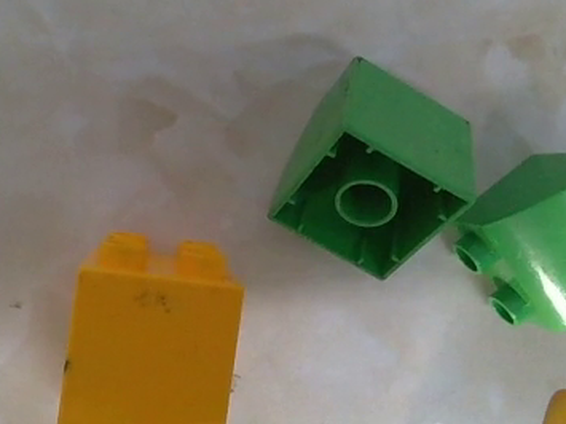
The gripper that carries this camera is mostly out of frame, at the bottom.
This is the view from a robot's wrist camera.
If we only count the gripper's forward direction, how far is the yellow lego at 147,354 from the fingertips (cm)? approximately 2.2cm
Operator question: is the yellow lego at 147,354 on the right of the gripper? no
